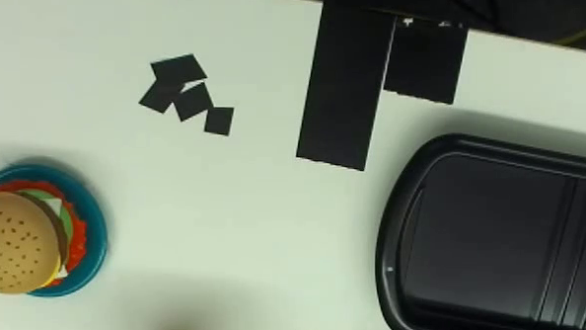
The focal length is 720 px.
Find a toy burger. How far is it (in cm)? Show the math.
Pixel: (32, 234)
Opposite edges: (27, 293), (36, 164)
Size in the image = sqrt((36 - 27)**2 + (293 - 164)**2) = 129 px
Actual size ~ 9.3 cm
Depth = focal length * actual size / size in the image = 720 * 9.3 / 129 = 51.9 cm
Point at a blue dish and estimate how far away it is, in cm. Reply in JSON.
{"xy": [36, 173], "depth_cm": 51.0}
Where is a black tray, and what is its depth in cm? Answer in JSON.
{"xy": [561, 257], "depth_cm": 53.1}
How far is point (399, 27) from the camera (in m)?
0.489
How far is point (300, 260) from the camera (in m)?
0.536
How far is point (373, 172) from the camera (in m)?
0.517
